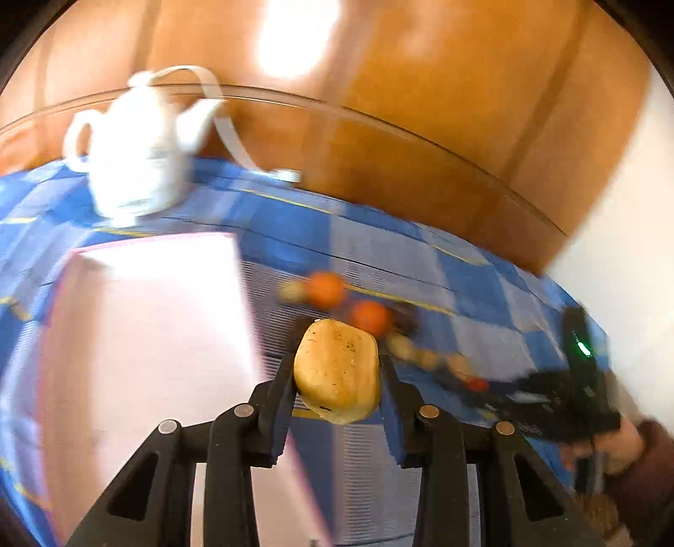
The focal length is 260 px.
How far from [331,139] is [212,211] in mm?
239

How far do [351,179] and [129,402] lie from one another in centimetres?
47.1

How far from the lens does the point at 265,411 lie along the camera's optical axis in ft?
0.245

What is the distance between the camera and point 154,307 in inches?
7.67

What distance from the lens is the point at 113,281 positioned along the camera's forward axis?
192mm

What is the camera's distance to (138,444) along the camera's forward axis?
0.119 m

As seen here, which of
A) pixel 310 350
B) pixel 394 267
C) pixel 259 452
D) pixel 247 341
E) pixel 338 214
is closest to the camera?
pixel 259 452

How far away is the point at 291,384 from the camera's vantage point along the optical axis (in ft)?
0.313

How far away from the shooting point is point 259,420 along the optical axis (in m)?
0.071

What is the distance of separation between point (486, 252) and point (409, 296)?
0.353 meters

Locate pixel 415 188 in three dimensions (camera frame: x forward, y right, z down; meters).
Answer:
(0.463, 0.159, -0.207)

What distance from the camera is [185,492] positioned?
4.5 centimetres

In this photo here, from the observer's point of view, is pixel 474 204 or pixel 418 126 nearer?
pixel 418 126

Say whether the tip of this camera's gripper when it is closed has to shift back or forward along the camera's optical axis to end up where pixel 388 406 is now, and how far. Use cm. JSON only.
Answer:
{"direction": "back", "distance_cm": 4.5}

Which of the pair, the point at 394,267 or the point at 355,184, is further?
the point at 355,184

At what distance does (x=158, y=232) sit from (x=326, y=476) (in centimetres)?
31.6

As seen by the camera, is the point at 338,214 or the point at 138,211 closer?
the point at 138,211

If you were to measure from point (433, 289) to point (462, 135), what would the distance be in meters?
0.301

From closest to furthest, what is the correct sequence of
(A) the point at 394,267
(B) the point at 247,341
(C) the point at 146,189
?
(B) the point at 247,341 → (C) the point at 146,189 → (A) the point at 394,267

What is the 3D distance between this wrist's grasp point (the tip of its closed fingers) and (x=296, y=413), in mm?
87

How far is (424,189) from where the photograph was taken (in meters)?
0.465

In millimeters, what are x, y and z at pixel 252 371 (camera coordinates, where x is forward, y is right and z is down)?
(170, -58, 55)

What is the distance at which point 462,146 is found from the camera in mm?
389

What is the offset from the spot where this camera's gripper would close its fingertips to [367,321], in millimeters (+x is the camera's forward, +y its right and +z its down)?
(113, 32, -8)

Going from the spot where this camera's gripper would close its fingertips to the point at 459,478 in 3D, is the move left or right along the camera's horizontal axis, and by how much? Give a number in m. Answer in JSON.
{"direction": "right", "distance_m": 0.030}

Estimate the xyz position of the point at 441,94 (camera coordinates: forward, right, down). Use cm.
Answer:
(31.7, 18.3, -34.2)

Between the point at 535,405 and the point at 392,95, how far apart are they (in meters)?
0.468
